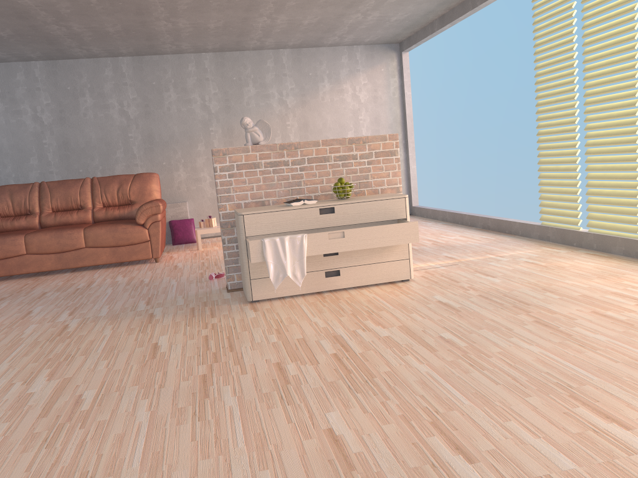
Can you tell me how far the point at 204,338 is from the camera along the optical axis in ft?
9.82

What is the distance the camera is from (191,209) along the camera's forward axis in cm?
753

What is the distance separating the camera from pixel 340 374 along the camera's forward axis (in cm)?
231

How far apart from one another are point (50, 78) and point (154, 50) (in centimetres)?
138

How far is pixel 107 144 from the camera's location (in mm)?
7216

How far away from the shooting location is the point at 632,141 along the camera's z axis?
3927 millimetres

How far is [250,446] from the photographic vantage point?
179 cm

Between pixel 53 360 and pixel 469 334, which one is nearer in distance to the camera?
pixel 469 334

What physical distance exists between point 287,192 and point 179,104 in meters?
3.90

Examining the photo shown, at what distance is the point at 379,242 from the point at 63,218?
13.4 ft

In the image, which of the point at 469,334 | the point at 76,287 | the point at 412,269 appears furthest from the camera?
the point at 76,287

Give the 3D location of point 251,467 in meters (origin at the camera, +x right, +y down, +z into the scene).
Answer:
(-0.20, 0.69, 1.66)

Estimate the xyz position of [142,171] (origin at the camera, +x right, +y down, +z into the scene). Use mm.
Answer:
(-2340, -899, 7346)

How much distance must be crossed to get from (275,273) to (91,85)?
4989 mm

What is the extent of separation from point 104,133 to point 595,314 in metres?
6.32

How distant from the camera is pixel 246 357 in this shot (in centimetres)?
264

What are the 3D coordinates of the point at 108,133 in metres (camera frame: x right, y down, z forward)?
(-2.75, -1.38, 7.20)

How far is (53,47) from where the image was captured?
634cm

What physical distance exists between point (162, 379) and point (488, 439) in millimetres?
1424

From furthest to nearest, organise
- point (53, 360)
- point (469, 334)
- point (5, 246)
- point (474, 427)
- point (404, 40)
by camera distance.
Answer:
point (404, 40) → point (5, 246) → point (53, 360) → point (469, 334) → point (474, 427)

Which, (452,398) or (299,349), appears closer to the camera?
(452,398)

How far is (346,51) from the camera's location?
7736 millimetres

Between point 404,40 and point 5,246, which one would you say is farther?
point 404,40
